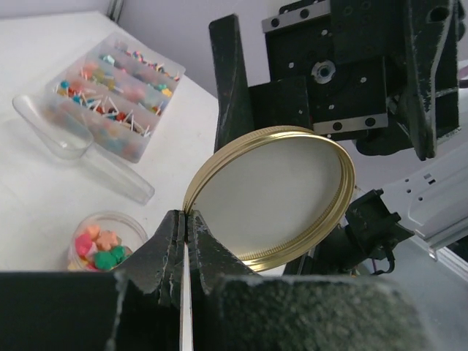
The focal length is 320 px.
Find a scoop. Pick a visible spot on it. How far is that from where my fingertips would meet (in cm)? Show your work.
Where the fingertips would meet: pixel (187, 218), depth ≈ 14.9 cm
Scoop: pixel (66, 137), depth ≈ 48.5 cm
Ahead = object depth − fingertip depth = 48.5 − 14.9 = 33.6 cm
Right of the fingertips ≈ -18.9 cm
Down from the fingertips ≈ -8.2 cm
Total distance = √(ahead² + right² + down²) = √(33.6² + (-18.9)² + (-8.2)²) = 39.4 cm
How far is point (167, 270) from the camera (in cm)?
7.8
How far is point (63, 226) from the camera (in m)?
0.39
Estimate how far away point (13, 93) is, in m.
0.50
